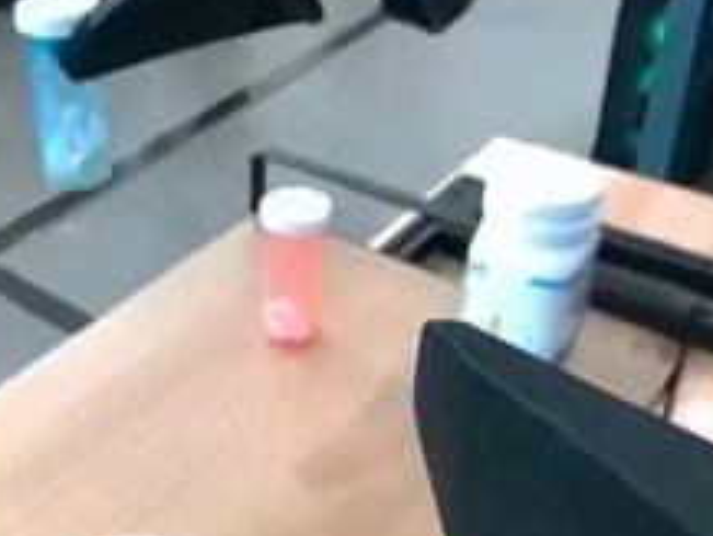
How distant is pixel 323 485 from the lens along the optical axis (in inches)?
14.69

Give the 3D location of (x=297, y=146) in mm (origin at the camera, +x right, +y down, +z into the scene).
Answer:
(-153, -297, 2612)

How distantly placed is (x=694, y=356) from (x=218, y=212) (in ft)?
5.693

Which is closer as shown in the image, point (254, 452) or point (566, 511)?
point (566, 511)

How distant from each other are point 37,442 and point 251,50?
279.1cm

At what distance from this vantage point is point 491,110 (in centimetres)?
281.2

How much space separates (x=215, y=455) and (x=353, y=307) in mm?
101

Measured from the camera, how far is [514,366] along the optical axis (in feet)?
0.322

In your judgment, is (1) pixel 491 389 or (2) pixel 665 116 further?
(2) pixel 665 116

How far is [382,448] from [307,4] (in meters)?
0.160

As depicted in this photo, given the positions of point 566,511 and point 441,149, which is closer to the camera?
point 566,511

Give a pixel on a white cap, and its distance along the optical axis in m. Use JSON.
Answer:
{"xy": [50, 11], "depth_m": 0.294}

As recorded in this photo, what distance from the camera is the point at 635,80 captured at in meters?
2.295

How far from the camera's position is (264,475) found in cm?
37.6

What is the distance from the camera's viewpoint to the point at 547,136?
8.915 ft

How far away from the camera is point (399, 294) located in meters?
0.463

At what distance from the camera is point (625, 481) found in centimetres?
7.8

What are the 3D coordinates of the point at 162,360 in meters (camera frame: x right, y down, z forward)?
(-0.079, 0.037, 0.426)
